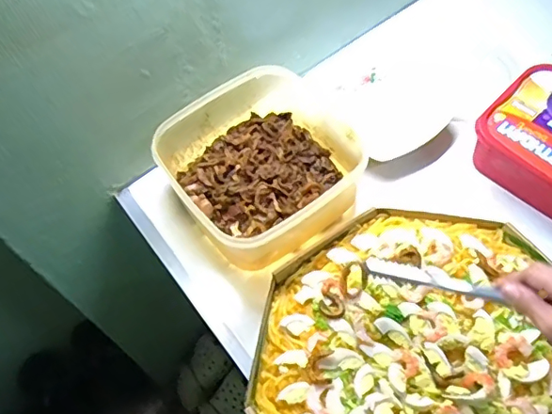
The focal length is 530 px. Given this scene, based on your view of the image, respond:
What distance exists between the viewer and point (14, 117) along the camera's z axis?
1.820ft

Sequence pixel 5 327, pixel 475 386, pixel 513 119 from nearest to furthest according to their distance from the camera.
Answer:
1. pixel 475 386
2. pixel 513 119
3. pixel 5 327

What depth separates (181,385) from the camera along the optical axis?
1.215 metres

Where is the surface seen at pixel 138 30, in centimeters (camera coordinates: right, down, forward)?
(-14.8, -19.1, 57.8)

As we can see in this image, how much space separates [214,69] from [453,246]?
36.8cm

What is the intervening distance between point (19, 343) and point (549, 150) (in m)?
1.046

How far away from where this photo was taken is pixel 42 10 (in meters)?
0.496

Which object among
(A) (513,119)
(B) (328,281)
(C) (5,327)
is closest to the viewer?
(B) (328,281)

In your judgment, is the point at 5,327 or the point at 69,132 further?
the point at 5,327

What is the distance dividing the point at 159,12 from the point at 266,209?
0.854ft

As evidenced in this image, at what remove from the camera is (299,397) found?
1.775ft

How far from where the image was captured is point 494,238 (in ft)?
2.026

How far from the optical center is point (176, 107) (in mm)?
685

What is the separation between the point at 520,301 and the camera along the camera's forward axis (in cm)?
45.7

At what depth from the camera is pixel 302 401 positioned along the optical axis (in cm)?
54.0

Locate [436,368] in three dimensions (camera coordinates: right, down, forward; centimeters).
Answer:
(16.1, 16.2, 53.6)

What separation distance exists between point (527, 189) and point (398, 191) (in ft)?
0.658

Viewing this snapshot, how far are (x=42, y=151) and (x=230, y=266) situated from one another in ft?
0.836

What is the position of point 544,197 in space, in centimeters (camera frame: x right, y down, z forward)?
(32.1, -1.2, 63.8)

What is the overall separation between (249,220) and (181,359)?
63.2cm

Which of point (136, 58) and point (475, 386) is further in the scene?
point (136, 58)

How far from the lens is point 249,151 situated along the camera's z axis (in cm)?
70.5
